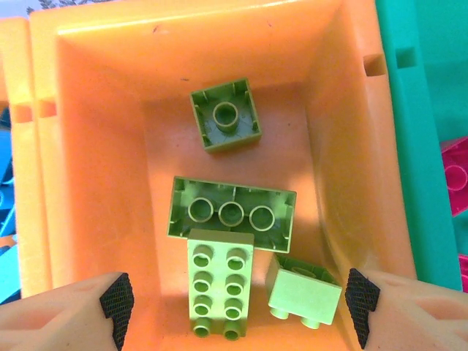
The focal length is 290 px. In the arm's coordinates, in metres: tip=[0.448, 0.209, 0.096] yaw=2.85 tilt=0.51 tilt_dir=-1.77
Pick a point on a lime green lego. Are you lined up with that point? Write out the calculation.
Lime green lego: at (220, 255)
Where the gripper would land: (243, 258)
Gap right in the picture: about -0.011 m
Gap up in the picture: about 0.001 m
Picture right, in the arm's axes = (cos(yaw), sin(yaw)) = (cos(2.85), sin(2.85)) = (-0.958, 0.287)
Picture up, in the arm's axes = (-sin(yaw), cos(yaw)) = (-0.287, -0.958)
Move = gap right * picture right + gap up * picture up = -0.011 * (-0.958, 0.287) + 0.001 * (-0.287, -0.958) = (0.010, -0.004) m
New position = tip + move = (0.448, 0.209) + (0.010, -0.004) = (0.458, 0.205) m
Distance to move = sqrt(0.010^2 + (-0.004)^2) = 0.011 m
Lined up (within 0.02 m)? 0.011 < 0.02, so yes
